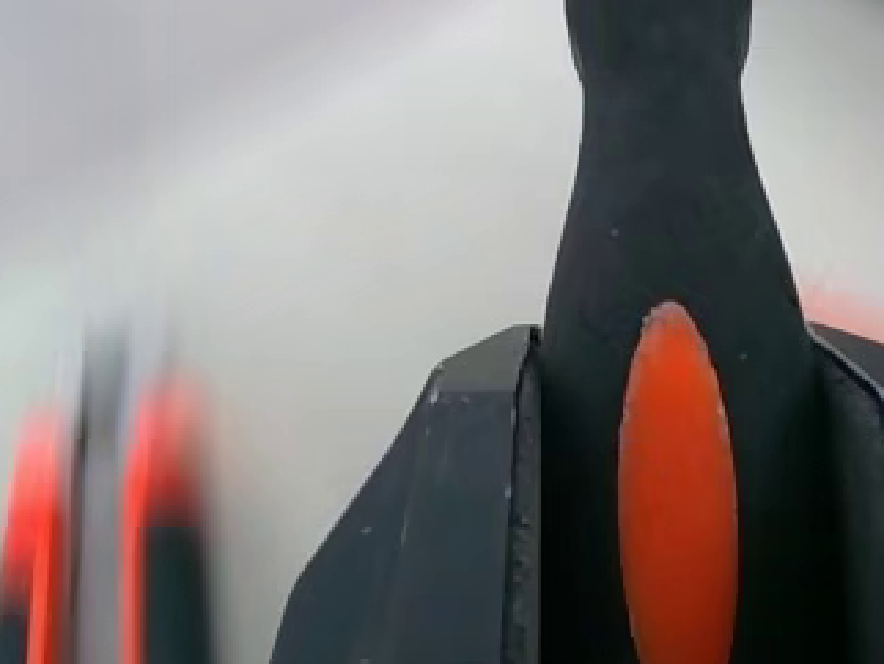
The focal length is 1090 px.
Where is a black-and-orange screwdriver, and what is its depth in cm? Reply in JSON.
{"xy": [649, 476], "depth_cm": 7.6}
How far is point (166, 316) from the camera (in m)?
0.191
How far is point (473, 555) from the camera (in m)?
0.062
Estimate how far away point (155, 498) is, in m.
0.170
